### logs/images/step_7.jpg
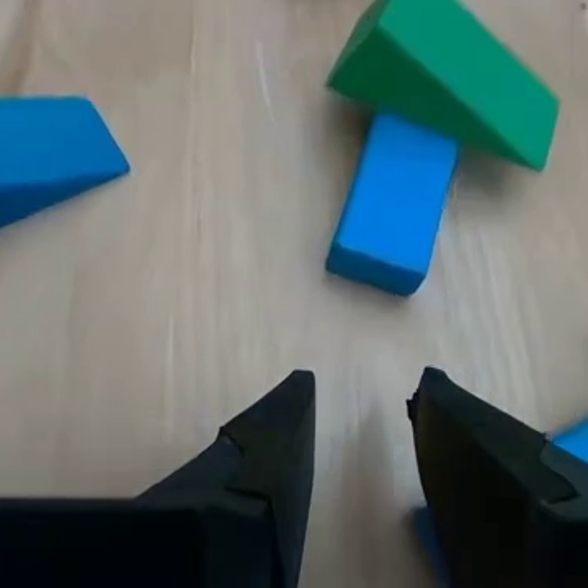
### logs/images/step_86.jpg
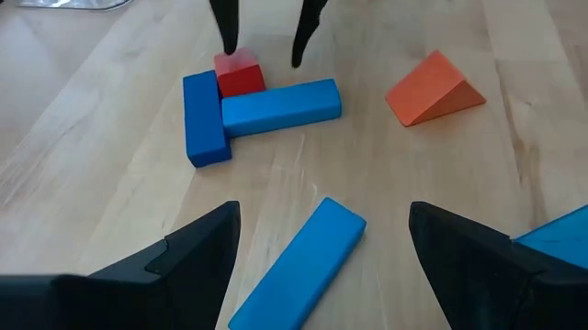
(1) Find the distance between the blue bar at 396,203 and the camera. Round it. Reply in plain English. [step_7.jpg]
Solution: The blue bar at 396,203 lies at roughly 14 cm from the camera.
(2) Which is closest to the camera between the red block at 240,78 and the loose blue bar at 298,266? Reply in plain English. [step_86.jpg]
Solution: The nearer to the camera, of the red block at 240,78 and the loose blue bar at 298,266, is the loose blue bar.
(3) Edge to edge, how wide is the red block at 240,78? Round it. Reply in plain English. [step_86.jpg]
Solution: The red block at 240,78 is roughly 3 cm across.
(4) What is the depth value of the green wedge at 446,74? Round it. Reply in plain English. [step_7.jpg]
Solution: The picture puts the green wedge at 446,74 at a depth of 13 cm.
